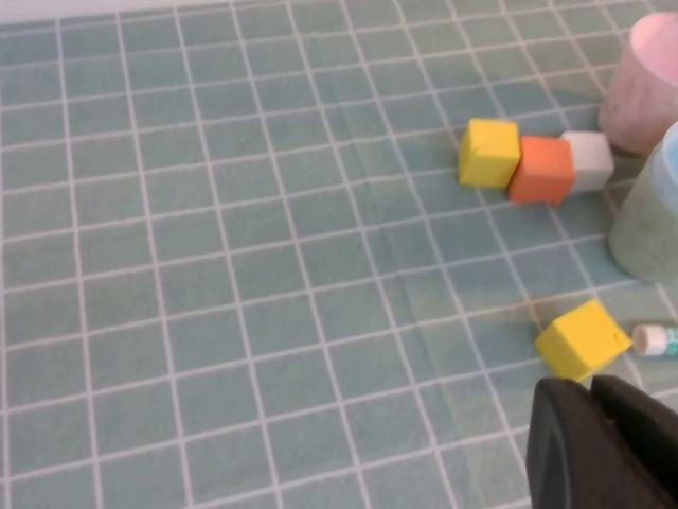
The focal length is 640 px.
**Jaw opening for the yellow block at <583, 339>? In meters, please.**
~0.048 m

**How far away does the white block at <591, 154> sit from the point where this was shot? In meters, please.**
~0.474 m

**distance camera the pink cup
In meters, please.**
~0.474 m

